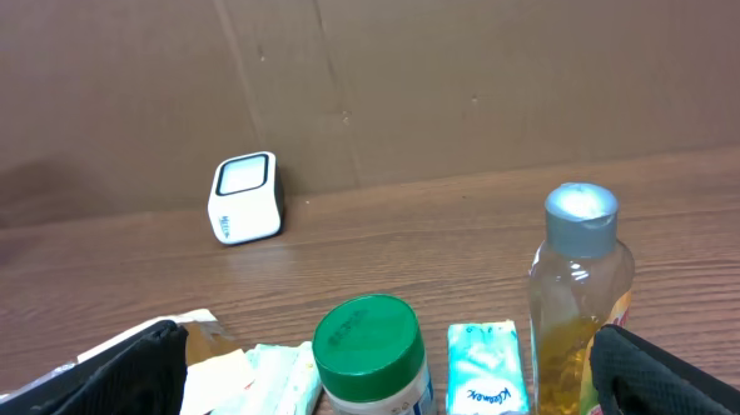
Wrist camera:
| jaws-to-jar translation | 2 centimeters to the left, 10 centimeters down and 10 centimeters forward |
